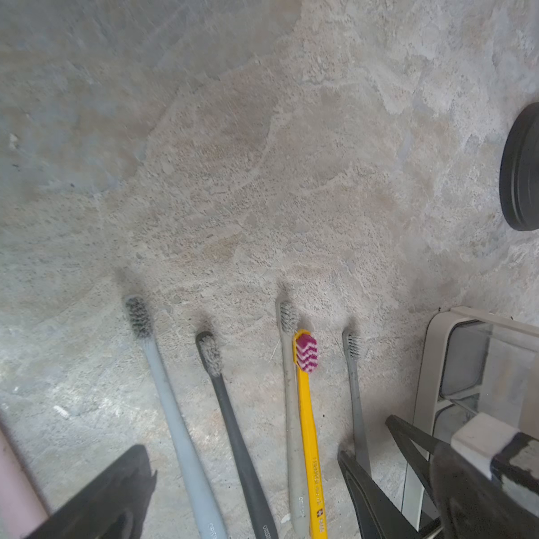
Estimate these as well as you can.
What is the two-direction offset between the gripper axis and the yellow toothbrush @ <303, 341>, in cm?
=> 0.6 right, then 2.7 down
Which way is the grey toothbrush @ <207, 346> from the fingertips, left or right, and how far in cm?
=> 4.4 left
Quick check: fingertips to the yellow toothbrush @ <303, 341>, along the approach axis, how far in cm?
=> 8.9
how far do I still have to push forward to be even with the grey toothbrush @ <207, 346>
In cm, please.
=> 6.2
